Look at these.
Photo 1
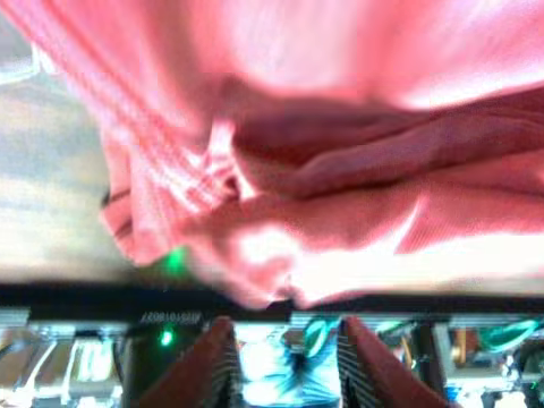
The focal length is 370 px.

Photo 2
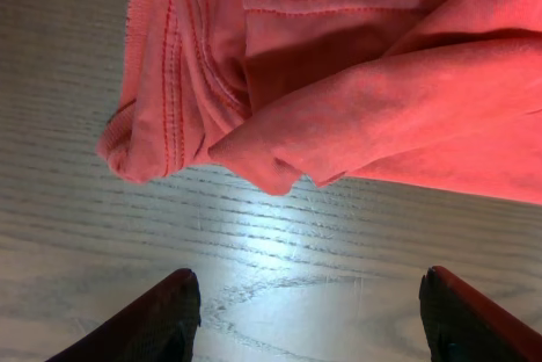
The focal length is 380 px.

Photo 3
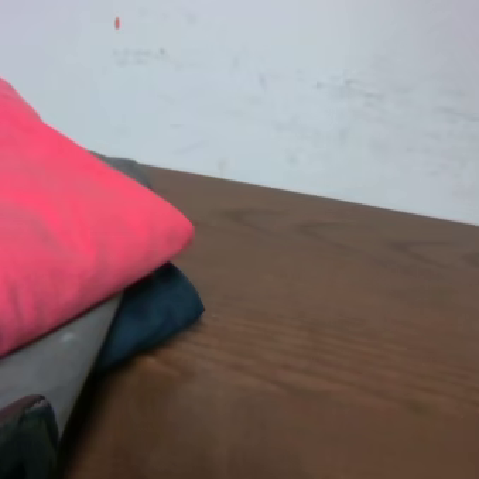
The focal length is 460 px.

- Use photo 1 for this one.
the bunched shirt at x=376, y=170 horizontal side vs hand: right
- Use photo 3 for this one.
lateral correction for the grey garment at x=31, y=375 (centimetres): 11.2 to the left
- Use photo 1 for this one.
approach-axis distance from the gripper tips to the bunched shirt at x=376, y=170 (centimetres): 5.5
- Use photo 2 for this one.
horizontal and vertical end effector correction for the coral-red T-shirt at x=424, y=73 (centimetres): 4.3 to the right, 3.7 up
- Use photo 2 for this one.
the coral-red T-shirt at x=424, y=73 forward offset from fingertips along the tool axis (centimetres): 7.0
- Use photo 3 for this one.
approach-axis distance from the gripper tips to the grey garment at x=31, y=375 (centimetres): 9.5
